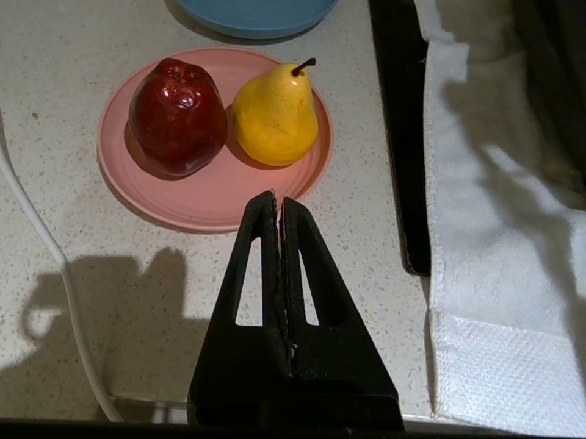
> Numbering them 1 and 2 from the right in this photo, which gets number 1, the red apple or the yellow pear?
The yellow pear.
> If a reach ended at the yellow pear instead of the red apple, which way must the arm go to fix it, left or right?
Left.
